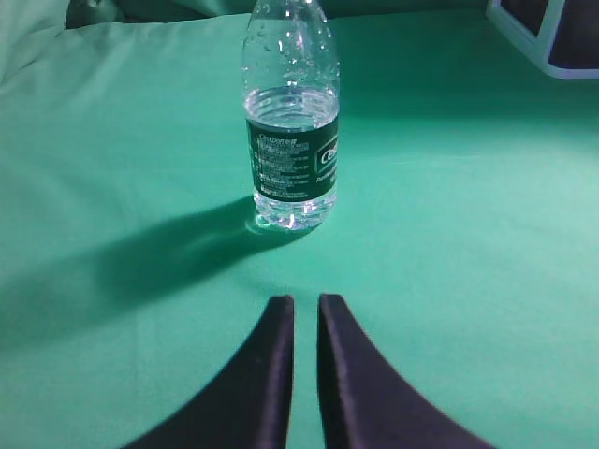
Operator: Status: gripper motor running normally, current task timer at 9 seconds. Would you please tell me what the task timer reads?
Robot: 9 seconds
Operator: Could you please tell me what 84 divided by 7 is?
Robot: It is 12.
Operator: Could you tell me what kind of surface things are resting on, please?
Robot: They are on a plain green surface.
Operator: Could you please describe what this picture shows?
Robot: A clear plastic bottle with a dark green label stands on a green surface, with the two dark fingers of a gripper in the foreground.
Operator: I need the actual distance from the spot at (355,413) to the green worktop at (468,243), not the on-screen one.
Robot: 0.26 m.
